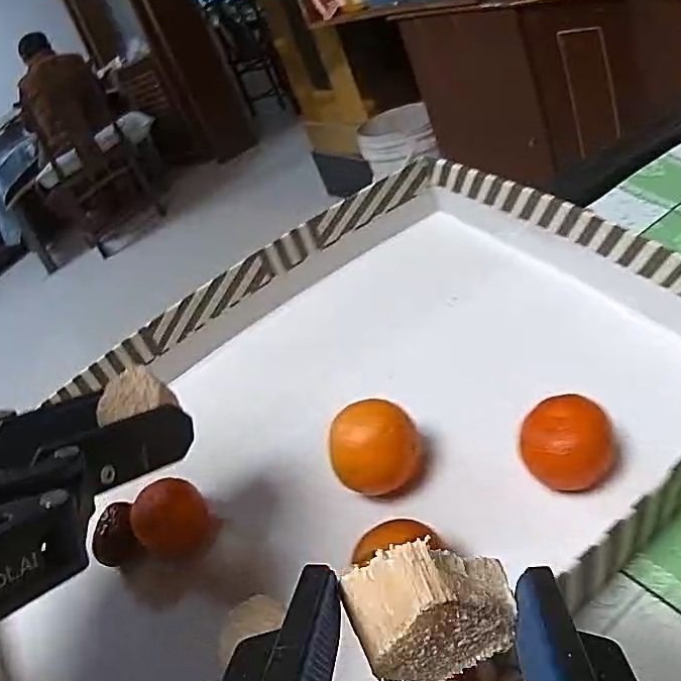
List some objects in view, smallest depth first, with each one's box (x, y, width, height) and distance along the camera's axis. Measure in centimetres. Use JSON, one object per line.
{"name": "orange fruit", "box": [352, 519, 92, 48], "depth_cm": 18.3}
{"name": "orange fruit", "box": [519, 394, 97, 98], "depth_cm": 19.6}
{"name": "orange fruit", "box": [328, 399, 95, 98], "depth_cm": 21.2}
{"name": "orange fruit", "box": [130, 477, 84, 81], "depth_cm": 22.0}
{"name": "white bucket", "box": [357, 103, 81, 77], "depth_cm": 175.6}
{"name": "wooden chair", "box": [36, 134, 130, 125], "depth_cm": 275.9}

